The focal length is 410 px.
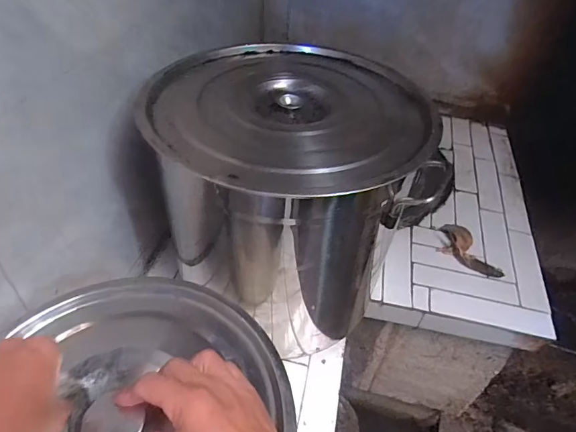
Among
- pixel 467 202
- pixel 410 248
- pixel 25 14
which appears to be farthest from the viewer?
pixel 467 202

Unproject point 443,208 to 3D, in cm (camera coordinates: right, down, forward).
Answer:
(40.3, -1.8, 108.0)

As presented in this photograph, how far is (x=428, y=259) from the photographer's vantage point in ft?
3.10

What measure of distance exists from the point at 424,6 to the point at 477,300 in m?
0.92

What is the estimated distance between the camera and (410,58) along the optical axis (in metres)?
1.38

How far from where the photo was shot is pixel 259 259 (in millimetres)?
624

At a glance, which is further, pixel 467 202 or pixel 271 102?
pixel 467 202

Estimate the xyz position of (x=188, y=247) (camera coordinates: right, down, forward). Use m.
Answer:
(-0.159, 0.050, 0.659)

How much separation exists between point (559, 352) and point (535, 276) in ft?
2.77

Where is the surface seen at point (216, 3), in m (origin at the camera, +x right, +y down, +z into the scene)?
(-0.170, -0.507, 0.984)

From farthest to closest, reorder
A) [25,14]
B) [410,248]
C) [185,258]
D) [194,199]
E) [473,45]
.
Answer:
[473,45] → [410,248] → [185,258] → [194,199] → [25,14]

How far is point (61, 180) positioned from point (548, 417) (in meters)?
1.55

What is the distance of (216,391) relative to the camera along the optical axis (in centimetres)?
33.7

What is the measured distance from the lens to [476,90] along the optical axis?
1.37 m

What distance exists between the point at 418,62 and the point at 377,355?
943 mm

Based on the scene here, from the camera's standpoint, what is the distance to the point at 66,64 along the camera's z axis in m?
0.51

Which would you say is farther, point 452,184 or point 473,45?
point 473,45

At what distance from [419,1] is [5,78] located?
121.9 centimetres

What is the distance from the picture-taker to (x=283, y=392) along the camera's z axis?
0.39 metres

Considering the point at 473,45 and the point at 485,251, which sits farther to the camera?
the point at 473,45

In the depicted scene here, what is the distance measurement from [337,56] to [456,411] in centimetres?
99.2

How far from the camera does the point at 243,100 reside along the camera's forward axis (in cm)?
58.6

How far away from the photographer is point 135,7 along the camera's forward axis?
624 mm
